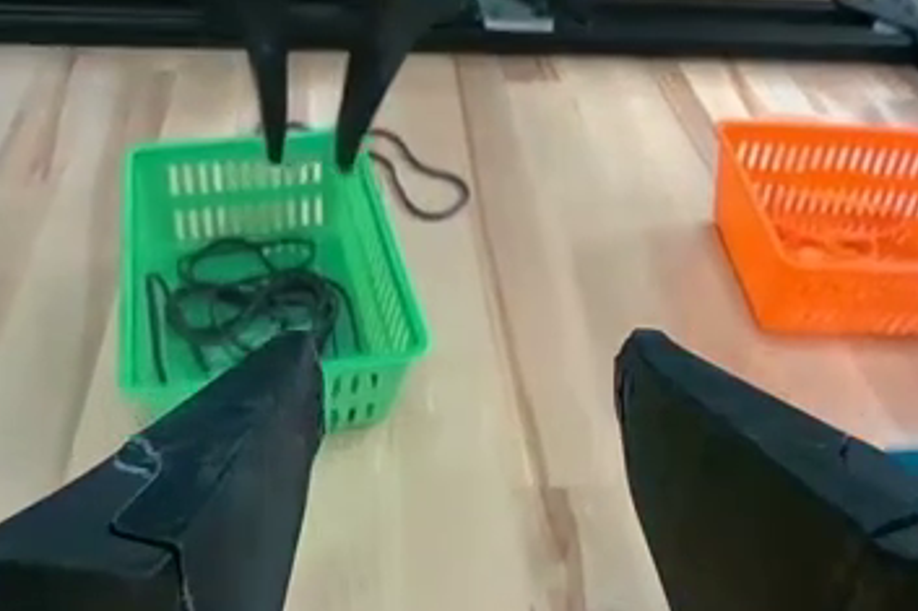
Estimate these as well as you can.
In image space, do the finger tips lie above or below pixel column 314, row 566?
Above.

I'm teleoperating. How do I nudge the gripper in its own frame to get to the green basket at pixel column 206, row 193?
Left by 4.2 inches, then down by 3.0 inches, then forward by 12.0 inches.

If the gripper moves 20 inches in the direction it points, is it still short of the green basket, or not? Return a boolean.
False

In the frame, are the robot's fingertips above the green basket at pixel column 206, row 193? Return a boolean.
False.

